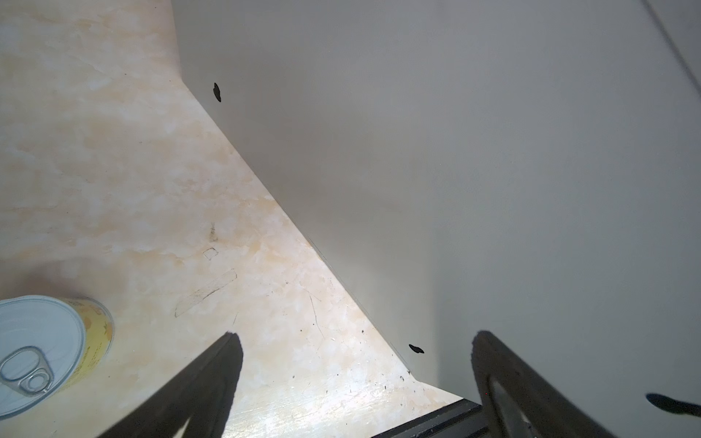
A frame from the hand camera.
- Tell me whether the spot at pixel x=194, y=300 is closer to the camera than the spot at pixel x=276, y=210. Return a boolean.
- True
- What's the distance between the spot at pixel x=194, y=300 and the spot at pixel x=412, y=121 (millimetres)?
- ~288mm.
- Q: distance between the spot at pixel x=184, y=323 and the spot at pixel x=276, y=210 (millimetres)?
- ~158mm.
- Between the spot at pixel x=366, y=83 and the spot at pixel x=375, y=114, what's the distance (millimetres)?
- ~18mm.
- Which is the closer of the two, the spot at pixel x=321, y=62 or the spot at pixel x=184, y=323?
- The spot at pixel x=321, y=62.
